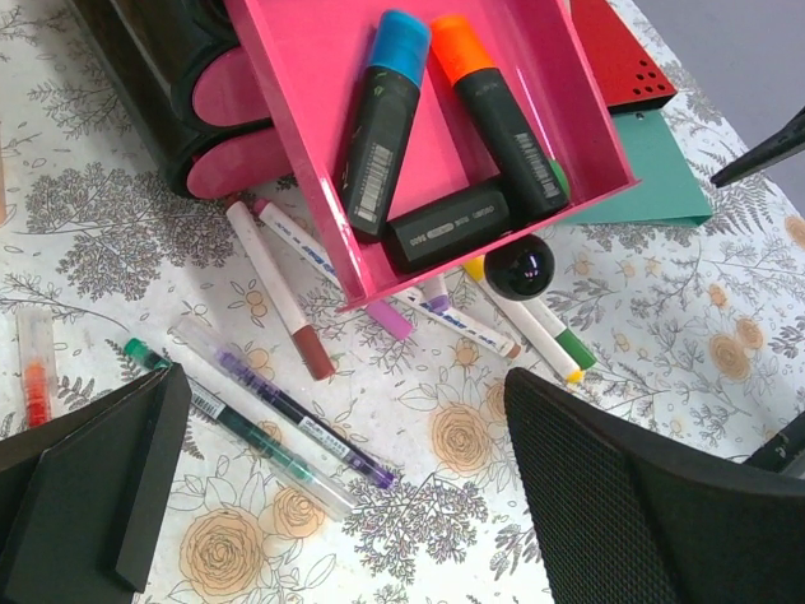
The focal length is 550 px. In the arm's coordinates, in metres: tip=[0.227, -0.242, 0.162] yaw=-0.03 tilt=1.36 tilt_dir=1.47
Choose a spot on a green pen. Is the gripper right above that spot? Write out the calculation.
Green pen: at (297, 470)
Spot straight below the gripper: (245, 470)
Gap right in the image ≈ 0.025 m
Gap up in the image ≈ 0.001 m
Image right, in the arm's axes = (cos(yaw), sin(yaw)) = (cos(-0.03), sin(-0.03)) = (1.000, -0.030)
Image up, in the arm's axes = (-sin(yaw), cos(yaw)) = (0.030, 1.000)
Move = gap right · image right + gap up · image up = 0.025 · (1.000, -0.030) + 0.001 · (0.030, 1.000) = (0.025, 0.000) m
Goal = tip + move = (0.227, -0.242) + (0.025, 0.000) = (0.252, -0.242) m
Distance to move = √(0.025² + 0.000²) = 0.025 m
Lined up (within 0.02 m)? 0.025 ≥ 0.02, so no
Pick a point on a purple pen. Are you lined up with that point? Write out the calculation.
Purple pen: at (195, 335)
Spot straight below the gripper: (245, 470)
Gap right in the image ≈ -0.033 m
Gap up in the image ≈ 0.066 m
Image right, in the arm's axes = (cos(yaw), sin(yaw)) = (cos(-0.03), sin(-0.03)) = (1.000, -0.030)
Image up, in the arm's axes = (-sin(yaw), cos(yaw)) = (0.030, 1.000)
Move = gap right · image right + gap up · image up = -0.033 · (1.000, -0.030) + 0.066 · (0.030, 1.000) = (-0.031, 0.067) m
Goal = tip + move = (0.227, -0.242) + (-0.031, 0.067) = (0.196, -0.175) m
Distance to move = √((-0.031)² + 0.067²) = 0.074 m
Lined up (within 0.02 m)? 0.074 ≥ 0.02, so no
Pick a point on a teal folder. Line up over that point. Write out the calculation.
Teal folder: at (664, 201)
Spot straight below the gripper: (245, 470)
Gap right in the image ≈ 0.330 m
Gap up in the image ≈ 0.238 m
Image right, in the arm's axes = (cos(yaw), sin(yaw)) = (cos(-0.03), sin(-0.03)) = (1.000, -0.030)
Image up, in the arm's axes = (-sin(yaw), cos(yaw)) = (0.030, 1.000)
Move = gap right · image right + gap up · image up = 0.330 · (1.000, -0.030) + 0.238 · (0.030, 1.000) = (0.337, 0.228) m
Goal = tip + move = (0.227, -0.242) + (0.337, 0.228) = (0.564, -0.014) m
Distance to move = √(0.337² + 0.228²) = 0.407 m
Lined up before the move (within 0.02 m)? 0.407 ≥ 0.02, so no
